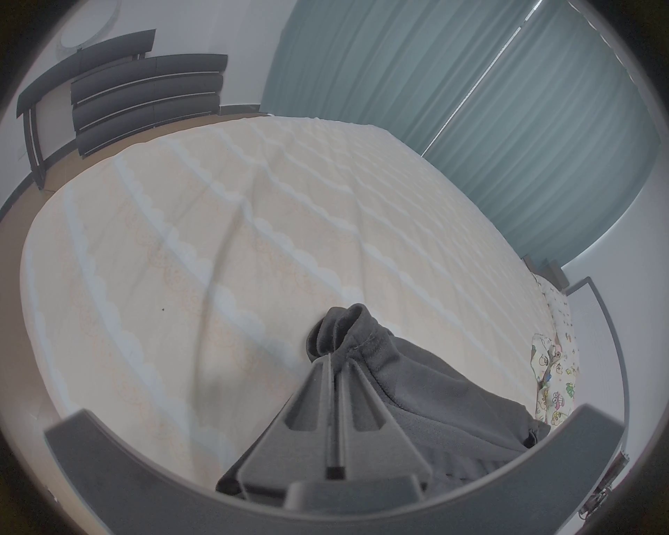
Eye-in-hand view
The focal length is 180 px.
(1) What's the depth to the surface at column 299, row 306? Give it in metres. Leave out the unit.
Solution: 0.143
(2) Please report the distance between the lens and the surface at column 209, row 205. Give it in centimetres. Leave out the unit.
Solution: 15.6
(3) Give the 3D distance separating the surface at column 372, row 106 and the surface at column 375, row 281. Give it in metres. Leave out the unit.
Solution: 1.581
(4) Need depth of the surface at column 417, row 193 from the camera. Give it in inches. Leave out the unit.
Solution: 16.8
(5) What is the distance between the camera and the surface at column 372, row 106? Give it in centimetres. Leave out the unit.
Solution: 109.7
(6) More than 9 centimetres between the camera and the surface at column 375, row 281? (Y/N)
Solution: Y
